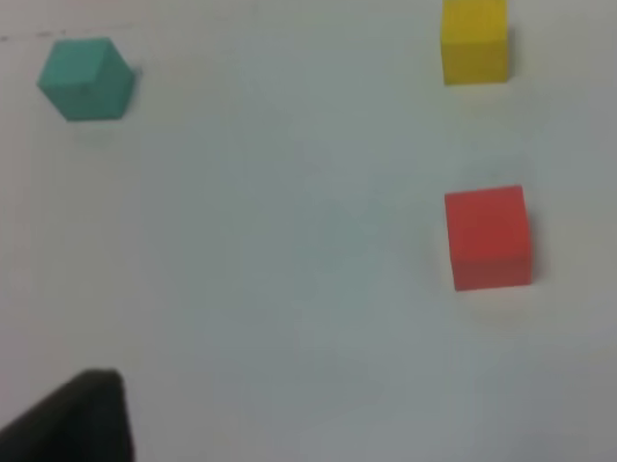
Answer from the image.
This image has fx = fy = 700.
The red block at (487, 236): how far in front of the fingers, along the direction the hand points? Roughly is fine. 0.22 m
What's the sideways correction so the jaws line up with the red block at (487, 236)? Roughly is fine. right 0.06 m
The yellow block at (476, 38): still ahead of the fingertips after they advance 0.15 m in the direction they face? yes
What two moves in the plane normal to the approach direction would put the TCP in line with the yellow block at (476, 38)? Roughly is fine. right 0.07 m / up 0.01 m
